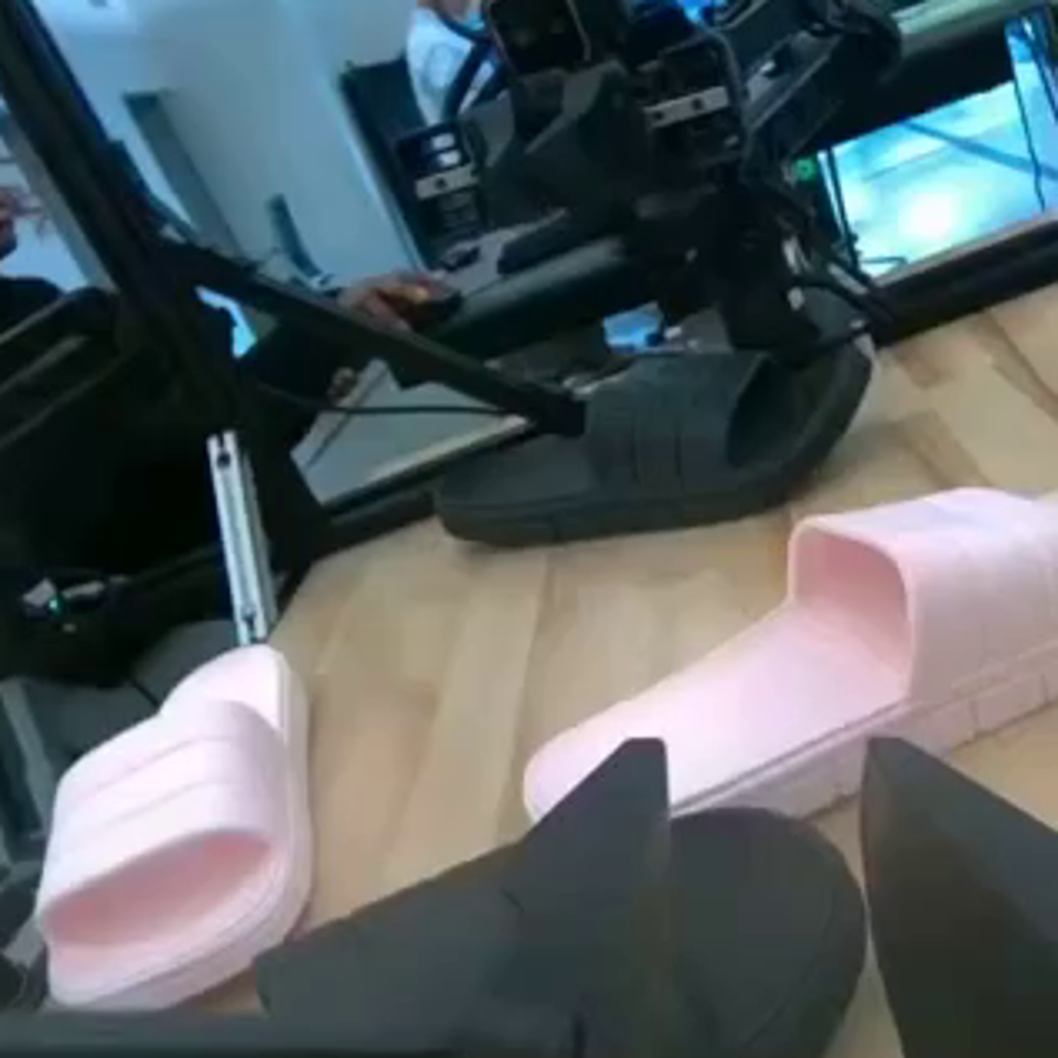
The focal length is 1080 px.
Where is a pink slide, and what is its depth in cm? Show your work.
Pixel: (175, 882)
Endpoints: (56, 832), (309, 825)
Apparent size = sqrt((309 - 56)^2 + (832 - 825)^2) = 253 px
Actual size ≈ 9.3 cm
Distance from the camera = focal length * actual size / apparent size = 1080 * 9.3 / 253 = 39.7 cm
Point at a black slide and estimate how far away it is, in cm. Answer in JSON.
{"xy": [719, 428], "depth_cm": 54.9}
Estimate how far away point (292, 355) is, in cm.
75.9
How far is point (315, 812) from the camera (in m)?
0.469
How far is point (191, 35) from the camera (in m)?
4.845
